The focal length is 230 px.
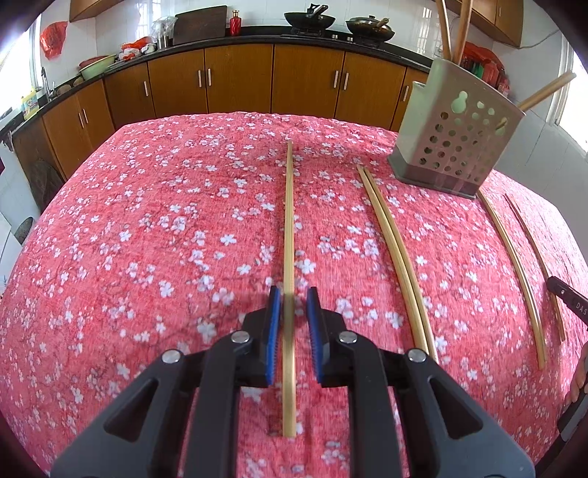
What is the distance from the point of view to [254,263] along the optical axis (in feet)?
0.468

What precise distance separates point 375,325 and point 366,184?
13.4cm

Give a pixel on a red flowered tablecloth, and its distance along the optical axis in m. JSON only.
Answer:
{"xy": [146, 220], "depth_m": 0.157}

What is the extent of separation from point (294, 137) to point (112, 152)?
261mm

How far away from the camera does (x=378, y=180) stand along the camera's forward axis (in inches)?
8.50

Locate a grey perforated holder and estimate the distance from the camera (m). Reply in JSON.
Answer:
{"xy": [456, 146], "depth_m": 0.175}

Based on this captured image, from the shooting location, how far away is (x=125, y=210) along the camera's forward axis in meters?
0.163

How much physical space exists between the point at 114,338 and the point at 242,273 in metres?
0.098

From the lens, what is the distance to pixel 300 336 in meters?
0.116

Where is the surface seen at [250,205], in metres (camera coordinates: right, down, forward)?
(-0.034, -0.027, 0.176)

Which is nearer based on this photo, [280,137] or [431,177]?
[431,177]

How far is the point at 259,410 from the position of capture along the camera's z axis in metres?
0.088

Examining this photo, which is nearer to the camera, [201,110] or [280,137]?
[280,137]

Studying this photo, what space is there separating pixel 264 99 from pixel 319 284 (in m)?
1.279

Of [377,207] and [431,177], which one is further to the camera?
[431,177]

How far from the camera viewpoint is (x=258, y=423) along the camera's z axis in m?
0.083

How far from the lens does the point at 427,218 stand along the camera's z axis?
18.7cm

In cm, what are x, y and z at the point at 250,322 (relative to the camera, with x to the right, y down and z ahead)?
(-1.8, 3.5, 8.9)

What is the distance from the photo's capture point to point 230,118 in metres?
0.285
